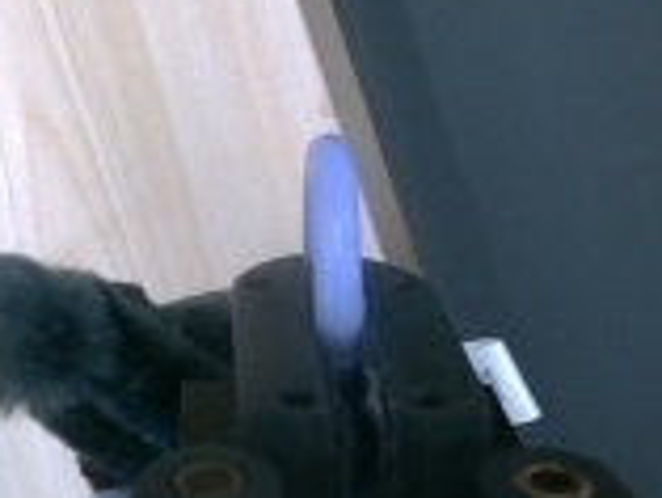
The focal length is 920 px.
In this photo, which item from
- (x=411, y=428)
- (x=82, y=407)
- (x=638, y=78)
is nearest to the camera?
(x=411, y=428)

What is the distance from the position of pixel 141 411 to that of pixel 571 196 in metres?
0.161

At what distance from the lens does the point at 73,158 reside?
0.813 feet

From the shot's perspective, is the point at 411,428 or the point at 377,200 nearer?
the point at 411,428

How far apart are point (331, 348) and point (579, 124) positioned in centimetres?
16.3

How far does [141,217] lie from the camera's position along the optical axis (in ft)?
0.815

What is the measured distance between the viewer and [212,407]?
8.7 centimetres

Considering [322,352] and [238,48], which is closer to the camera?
[322,352]

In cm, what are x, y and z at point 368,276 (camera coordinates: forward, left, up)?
(11.5, -0.4, -0.3)

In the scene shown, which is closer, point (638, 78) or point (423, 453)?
point (423, 453)

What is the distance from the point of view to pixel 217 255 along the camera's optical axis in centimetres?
24.8

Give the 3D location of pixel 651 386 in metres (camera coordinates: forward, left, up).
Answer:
(0.244, -0.082, -0.036)

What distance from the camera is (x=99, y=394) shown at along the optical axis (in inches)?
4.08

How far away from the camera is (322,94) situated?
245mm

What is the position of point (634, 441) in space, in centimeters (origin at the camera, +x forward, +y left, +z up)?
(24.5, -7.8, -5.0)

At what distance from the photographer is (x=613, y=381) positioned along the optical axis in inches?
9.61

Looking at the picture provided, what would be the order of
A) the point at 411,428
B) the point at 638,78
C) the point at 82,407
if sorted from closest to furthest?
the point at 411,428 → the point at 82,407 → the point at 638,78

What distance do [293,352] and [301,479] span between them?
0.015 metres

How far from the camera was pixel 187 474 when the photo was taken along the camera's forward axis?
71mm

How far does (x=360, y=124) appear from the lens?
0.245 m

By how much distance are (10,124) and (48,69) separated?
1.9 centimetres

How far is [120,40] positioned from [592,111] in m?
0.125

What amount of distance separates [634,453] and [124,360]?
0.584 ft
